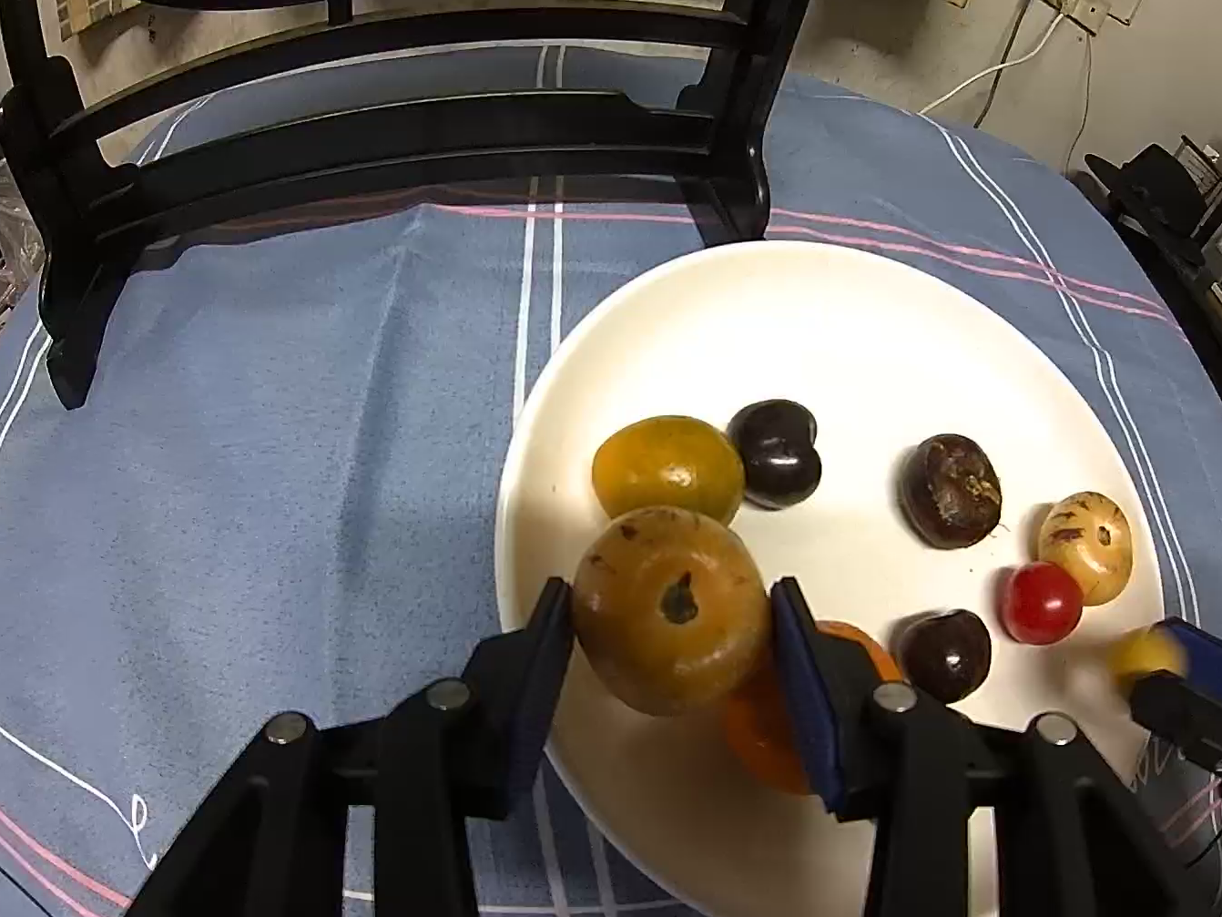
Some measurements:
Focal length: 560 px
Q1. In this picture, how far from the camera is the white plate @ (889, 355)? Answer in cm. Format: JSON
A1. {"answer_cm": 22.0}

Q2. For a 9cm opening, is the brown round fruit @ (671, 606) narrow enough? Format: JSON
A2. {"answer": true}

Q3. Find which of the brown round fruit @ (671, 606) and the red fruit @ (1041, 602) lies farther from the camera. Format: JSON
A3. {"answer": "red fruit"}

